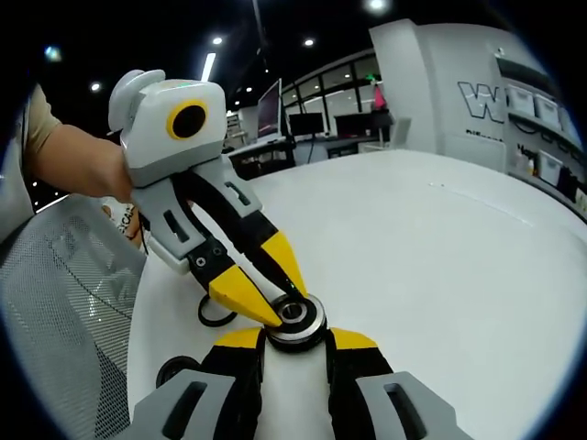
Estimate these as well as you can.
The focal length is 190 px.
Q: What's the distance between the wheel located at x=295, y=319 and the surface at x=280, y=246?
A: 0.050 m.
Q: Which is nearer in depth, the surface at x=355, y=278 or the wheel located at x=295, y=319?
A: The wheel located at x=295, y=319.
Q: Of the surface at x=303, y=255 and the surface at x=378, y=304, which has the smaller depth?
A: The surface at x=378, y=304.
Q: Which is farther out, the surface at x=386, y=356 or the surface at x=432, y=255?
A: The surface at x=432, y=255.
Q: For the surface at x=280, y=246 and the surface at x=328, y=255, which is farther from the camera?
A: The surface at x=328, y=255.
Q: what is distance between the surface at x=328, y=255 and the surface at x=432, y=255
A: 0.115 m.
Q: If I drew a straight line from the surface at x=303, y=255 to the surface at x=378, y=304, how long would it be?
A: 0.100 m.
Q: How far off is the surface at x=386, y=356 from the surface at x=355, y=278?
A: 0.080 m.
